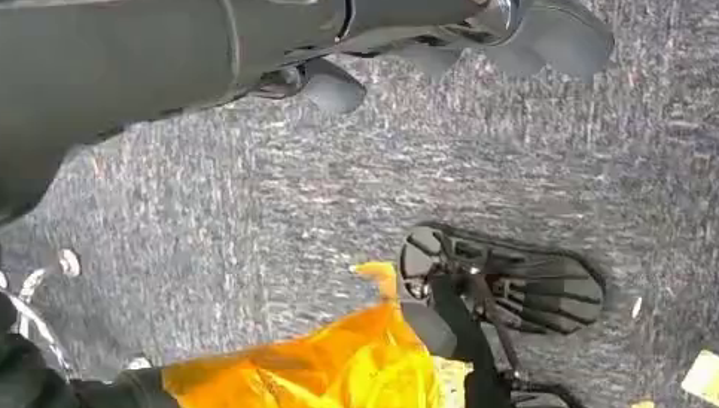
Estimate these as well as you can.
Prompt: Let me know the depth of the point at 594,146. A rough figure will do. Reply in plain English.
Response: Along the camera's viewing axis, the point at 594,146 is 62 centimetres out.

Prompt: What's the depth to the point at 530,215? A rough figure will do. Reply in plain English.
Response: The range from the camera to the point at 530,215 is 67 centimetres.

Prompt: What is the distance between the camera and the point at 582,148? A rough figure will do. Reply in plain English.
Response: The distance from the camera to the point at 582,148 is 63 centimetres.

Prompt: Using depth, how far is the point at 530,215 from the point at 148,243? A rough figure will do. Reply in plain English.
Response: The actual distance between the point at 530,215 and the point at 148,243 is close to 58 centimetres.

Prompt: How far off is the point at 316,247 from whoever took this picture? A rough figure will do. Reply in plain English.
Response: The camera depth at the point at 316,247 is 83 centimetres.

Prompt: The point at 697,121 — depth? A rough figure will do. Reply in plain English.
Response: The point at 697,121 has a depth from the camera of 56 centimetres.

